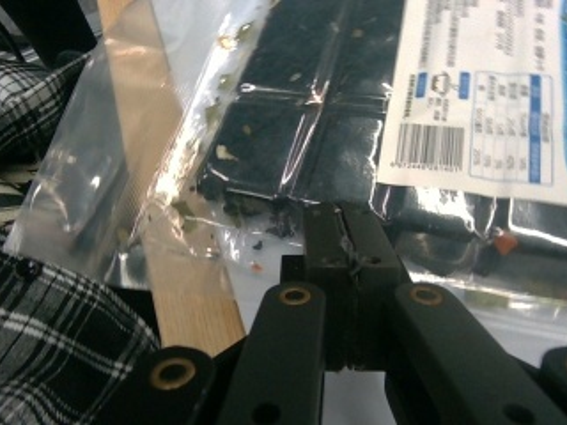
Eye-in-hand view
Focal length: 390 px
Find the true width of the white barcode label near <429, 144>. Use a full sentence.

A gripper closing on the white barcode label near <429, 144> needs an opening of about 19mm.

What's the camera's distance to the white barcode label near <429, 144>? Use a full sentence.

In camera coordinates, the white barcode label near <429, 144> has a depth of 117mm.

How far is the plaid sleeve near <38, 340> from me, looking through this camera? Use a full sentence.

Judging by eye, the plaid sleeve near <38, 340> is 166mm from the camera.

